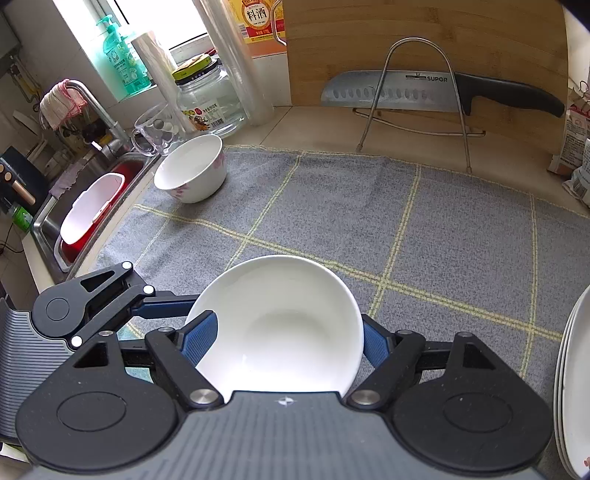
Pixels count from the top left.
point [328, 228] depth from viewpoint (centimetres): 27.1
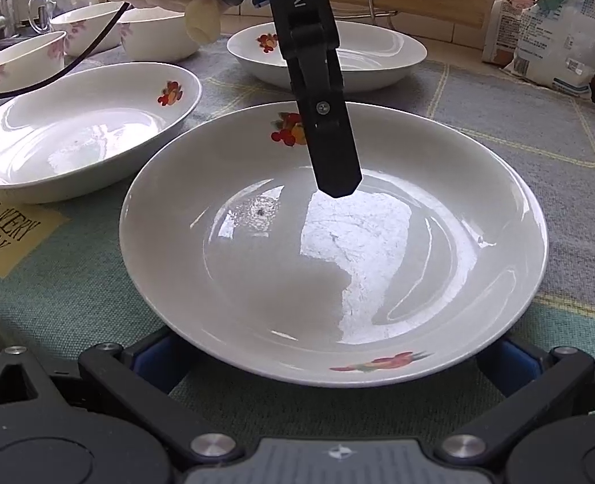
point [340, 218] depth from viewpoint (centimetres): 18.8
